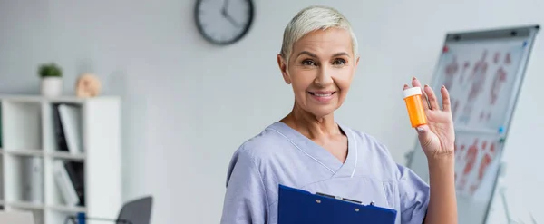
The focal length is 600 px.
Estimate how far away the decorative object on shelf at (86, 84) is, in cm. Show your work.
Opposite edges: (75, 85), (101, 85)
Actual size ≈ 15.0 cm
Apparent size = 101 - 75 = 26 px
Distance = focal length × actual size / apparent size = 600 × 15.0 / 26 = 346.2 cm
